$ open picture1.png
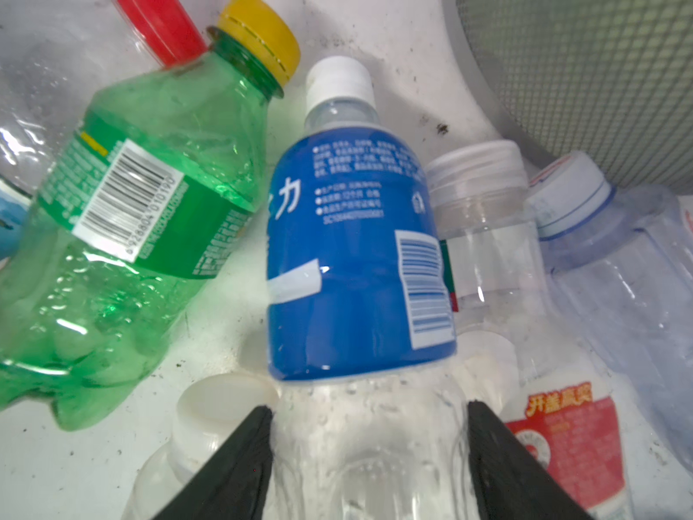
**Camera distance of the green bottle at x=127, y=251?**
9.7 cm

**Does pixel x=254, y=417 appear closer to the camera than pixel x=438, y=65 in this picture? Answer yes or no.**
yes

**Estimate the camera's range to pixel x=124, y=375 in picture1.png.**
11.9 cm

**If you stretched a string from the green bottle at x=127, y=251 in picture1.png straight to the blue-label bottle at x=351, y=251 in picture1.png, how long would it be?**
7.2 cm

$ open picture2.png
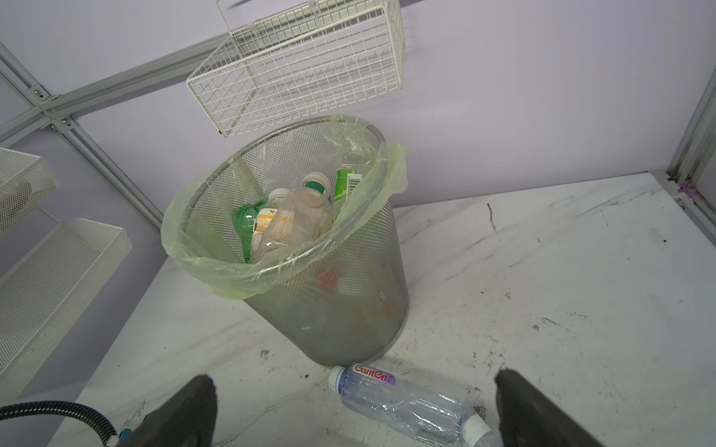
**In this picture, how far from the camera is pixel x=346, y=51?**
47.7 cm

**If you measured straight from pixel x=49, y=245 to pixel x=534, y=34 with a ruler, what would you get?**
94.6 cm

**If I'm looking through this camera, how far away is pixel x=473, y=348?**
43.5 cm

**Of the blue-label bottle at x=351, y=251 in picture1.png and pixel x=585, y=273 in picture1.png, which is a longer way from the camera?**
pixel x=585, y=273 in picture1.png

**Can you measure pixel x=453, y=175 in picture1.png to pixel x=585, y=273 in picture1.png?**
6.7 cm

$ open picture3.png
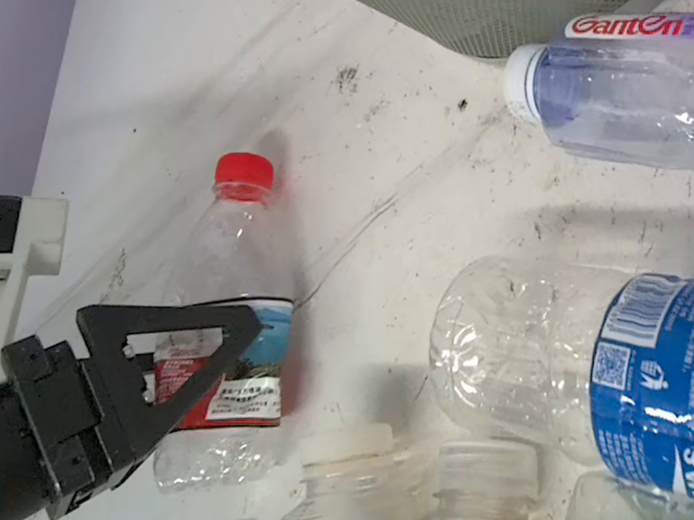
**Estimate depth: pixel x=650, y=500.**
22.1 cm

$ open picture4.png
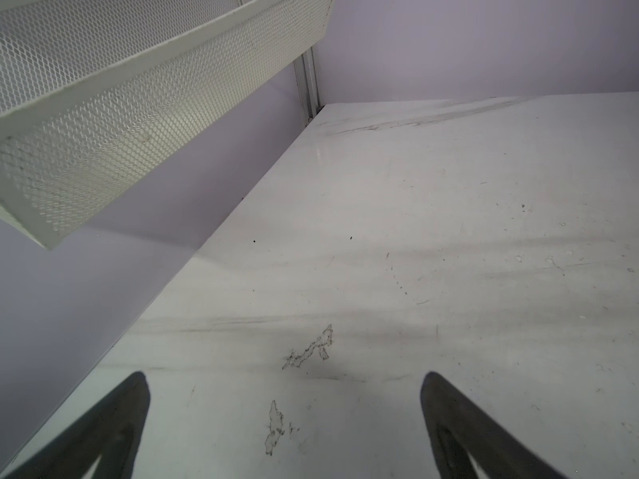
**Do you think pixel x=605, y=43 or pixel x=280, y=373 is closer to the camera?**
pixel x=280, y=373

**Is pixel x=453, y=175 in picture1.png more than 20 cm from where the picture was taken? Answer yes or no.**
no

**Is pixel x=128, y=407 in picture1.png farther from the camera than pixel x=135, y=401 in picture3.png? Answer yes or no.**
no

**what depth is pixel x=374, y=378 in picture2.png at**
39.7 cm

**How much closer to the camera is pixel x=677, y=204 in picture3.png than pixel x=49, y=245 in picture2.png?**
30.5 cm

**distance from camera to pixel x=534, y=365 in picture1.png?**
9.5 cm

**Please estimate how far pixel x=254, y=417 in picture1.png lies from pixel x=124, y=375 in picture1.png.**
6.4 cm

